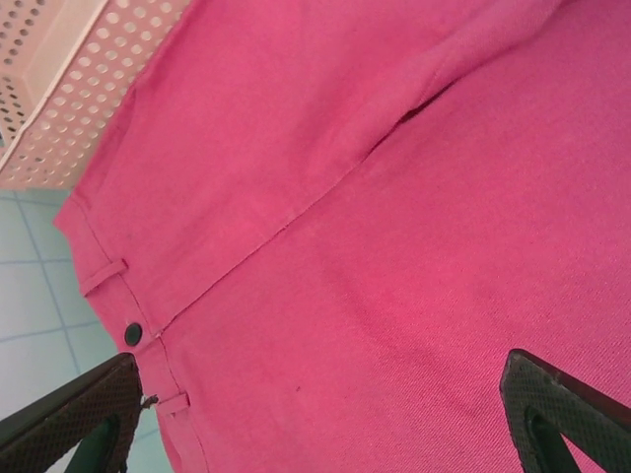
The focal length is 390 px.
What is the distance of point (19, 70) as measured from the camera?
1.587 ft

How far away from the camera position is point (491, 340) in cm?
23.0

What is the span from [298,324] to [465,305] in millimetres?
122

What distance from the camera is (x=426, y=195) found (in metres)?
0.249

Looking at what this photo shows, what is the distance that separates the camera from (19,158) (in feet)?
1.172

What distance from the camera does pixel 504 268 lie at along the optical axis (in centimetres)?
22.7

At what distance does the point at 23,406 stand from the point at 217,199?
10.06 inches

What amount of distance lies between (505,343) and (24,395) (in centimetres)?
40.3

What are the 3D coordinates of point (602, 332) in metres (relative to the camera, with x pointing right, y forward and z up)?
(0.154, 0.204, -0.049)

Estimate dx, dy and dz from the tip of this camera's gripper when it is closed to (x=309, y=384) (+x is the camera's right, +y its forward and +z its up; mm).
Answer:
(-6, 193, -75)

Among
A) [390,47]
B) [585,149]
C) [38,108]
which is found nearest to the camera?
[585,149]

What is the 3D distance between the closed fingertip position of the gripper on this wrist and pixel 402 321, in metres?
0.171

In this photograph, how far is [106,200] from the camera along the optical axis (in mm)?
390

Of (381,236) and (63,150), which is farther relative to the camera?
(63,150)

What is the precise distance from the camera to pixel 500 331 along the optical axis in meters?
0.228

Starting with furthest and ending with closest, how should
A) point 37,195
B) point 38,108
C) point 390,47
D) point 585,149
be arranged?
1. point 37,195
2. point 38,108
3. point 390,47
4. point 585,149

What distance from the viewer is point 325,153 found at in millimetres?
283

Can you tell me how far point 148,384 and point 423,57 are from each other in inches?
14.51

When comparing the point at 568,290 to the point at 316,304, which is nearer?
the point at 568,290

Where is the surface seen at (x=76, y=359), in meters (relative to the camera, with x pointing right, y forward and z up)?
(-0.248, 0.398, -0.124)

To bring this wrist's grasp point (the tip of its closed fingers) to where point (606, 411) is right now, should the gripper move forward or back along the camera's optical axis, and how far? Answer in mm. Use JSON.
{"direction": "back", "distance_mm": 33}

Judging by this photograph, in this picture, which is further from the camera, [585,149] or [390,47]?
[390,47]

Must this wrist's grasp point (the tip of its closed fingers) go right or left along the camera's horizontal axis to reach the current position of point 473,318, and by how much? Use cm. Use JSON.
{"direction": "right", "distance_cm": 9.6}

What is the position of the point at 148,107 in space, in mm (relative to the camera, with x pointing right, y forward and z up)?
(-161, 372, 128)

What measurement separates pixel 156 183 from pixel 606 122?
348 mm

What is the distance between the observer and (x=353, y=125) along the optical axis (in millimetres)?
272

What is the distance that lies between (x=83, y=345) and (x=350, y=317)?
1.022 ft
